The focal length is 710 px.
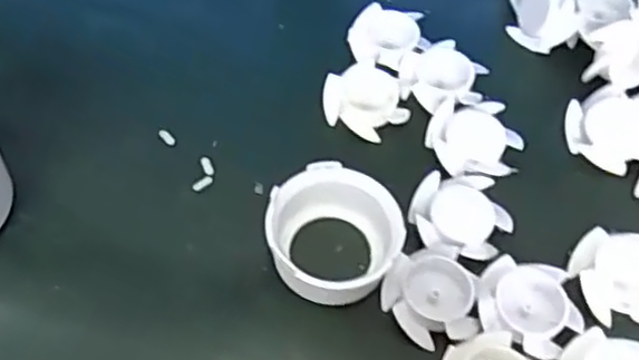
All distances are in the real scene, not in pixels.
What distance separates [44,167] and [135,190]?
0.137ft

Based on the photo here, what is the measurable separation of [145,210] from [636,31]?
245 millimetres

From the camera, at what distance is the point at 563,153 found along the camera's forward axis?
339 millimetres

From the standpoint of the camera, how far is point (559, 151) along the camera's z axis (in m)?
0.339

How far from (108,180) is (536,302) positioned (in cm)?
19.0

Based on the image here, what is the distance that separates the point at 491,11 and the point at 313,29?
0.319ft

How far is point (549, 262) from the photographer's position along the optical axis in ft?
1.018

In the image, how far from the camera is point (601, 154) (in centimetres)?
33.2

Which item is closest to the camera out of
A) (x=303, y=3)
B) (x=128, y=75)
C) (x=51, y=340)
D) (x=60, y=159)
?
(x=51, y=340)

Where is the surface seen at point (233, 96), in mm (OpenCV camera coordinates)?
(-43, -42, 351)

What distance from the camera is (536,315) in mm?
294

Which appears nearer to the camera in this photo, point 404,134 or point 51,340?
point 51,340

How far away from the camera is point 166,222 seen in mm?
310

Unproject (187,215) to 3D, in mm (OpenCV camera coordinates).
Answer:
(-59, 16, 314)

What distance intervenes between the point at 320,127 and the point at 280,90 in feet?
0.100

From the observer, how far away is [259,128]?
1.120 feet

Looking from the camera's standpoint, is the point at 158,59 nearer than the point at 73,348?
No

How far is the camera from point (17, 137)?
31.2cm

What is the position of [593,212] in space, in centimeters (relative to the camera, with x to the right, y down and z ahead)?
(12.3, 1.4, 32.6)

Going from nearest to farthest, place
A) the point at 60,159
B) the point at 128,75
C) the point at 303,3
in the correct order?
the point at 60,159, the point at 128,75, the point at 303,3

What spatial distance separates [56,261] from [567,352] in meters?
0.211

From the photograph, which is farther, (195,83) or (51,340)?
(195,83)

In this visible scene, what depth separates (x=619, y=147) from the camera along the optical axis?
333 millimetres
